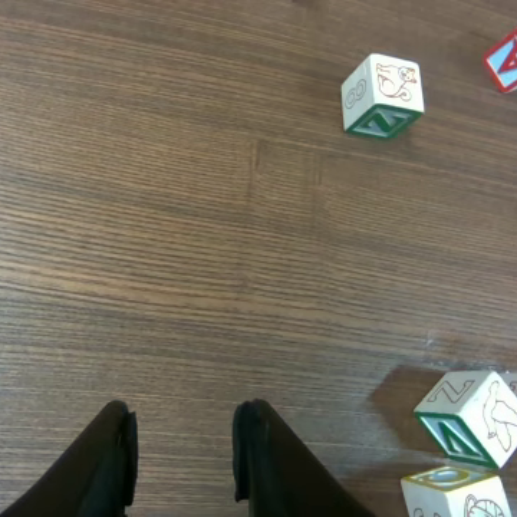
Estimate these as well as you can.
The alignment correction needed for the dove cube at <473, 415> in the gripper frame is 12.2 cm to the right and 7.6 cm down.
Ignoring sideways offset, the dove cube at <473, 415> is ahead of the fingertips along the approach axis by 7.9 cm.
